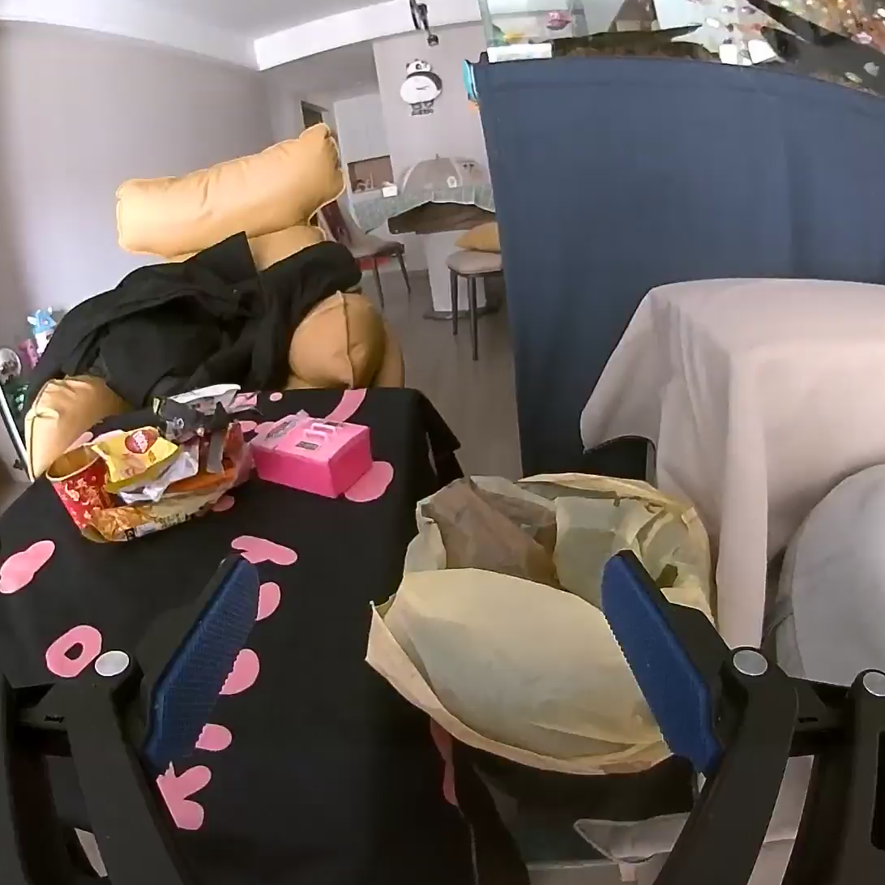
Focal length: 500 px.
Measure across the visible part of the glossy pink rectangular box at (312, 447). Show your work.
Real size: about 7.5 cm
Endpoints: (304, 490), (318, 419)
Size in pixels = sqrt((318 - 304)^2 + (490 - 419)^2) = 72 px
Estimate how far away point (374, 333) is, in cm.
77.4
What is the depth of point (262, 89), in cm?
387.0
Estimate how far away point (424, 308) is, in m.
3.37
